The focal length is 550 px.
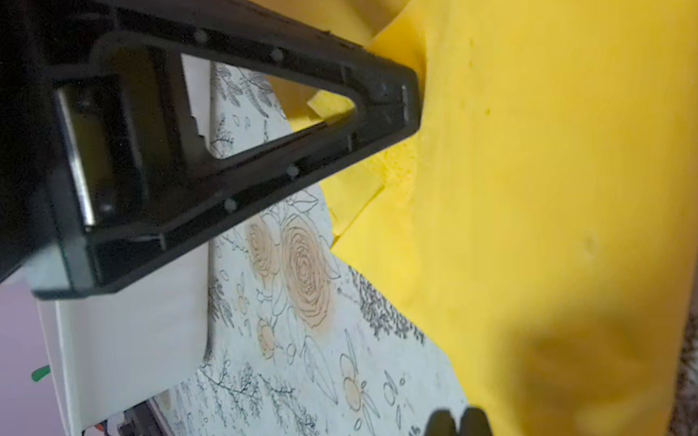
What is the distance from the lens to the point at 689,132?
69mm

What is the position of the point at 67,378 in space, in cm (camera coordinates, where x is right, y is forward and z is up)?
(-11.7, 27.9, -6.2)

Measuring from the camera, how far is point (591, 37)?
74mm

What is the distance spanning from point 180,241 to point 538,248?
0.079 meters

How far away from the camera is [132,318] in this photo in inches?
11.42

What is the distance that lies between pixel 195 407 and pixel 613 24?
1.186 feet

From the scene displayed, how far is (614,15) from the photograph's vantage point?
0.232 ft

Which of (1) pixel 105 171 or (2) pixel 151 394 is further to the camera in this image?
(2) pixel 151 394

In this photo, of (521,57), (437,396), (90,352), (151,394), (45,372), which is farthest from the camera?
(45,372)

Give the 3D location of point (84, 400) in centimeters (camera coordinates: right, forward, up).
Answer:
(-11.5, 29.2, -7.4)

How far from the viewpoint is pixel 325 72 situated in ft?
0.406

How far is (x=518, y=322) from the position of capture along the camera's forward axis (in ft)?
0.326

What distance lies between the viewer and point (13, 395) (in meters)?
0.730

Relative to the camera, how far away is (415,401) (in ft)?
0.529

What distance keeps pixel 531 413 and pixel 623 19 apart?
68 millimetres

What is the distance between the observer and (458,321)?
0.379 feet

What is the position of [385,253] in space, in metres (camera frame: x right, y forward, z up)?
(0.011, 0.147, -0.008)

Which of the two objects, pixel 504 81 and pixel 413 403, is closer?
pixel 504 81

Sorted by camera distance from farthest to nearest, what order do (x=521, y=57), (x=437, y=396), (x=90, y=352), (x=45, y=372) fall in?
(x=45, y=372), (x=90, y=352), (x=437, y=396), (x=521, y=57)

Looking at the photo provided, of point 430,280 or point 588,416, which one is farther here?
point 430,280

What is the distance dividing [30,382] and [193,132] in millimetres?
687

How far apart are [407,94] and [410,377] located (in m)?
0.077
